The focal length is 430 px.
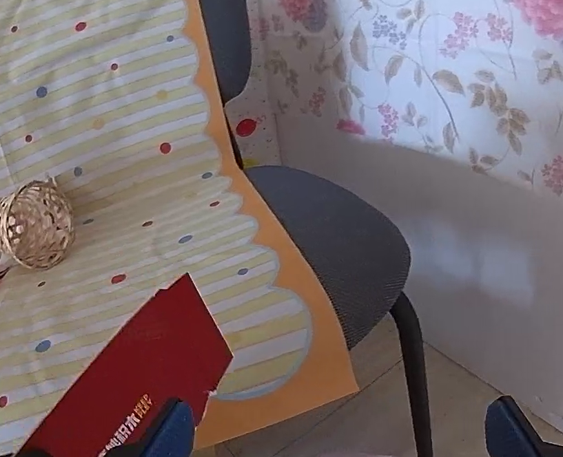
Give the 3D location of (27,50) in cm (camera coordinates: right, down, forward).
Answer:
(-33.5, -24.2, 44.9)

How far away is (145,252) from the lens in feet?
1.345

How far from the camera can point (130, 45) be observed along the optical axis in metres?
0.495

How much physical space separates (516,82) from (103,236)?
1.771 feet

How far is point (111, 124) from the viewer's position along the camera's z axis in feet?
1.695

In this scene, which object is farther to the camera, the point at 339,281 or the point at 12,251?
the point at 12,251

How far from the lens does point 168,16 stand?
50.0 centimetres

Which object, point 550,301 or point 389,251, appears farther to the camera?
point 550,301

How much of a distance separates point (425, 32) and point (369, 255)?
405 mm

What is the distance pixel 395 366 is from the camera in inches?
31.44

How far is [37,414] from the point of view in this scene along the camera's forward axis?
0.241m

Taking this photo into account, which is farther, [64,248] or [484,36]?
[484,36]

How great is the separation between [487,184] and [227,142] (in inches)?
14.67

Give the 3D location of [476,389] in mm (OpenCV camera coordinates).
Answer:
(370, 302, 705)

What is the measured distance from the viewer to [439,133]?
0.606 metres

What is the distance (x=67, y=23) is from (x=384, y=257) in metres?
0.493

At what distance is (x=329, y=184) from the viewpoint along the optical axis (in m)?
0.448

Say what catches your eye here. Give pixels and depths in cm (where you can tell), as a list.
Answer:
- striped dotted cloth (58, 126): 48.6 cm
- small wicker basket (27, 226): 38.9 cm
- red box (140, 374)
- grey chair (333, 229): 36.7 cm
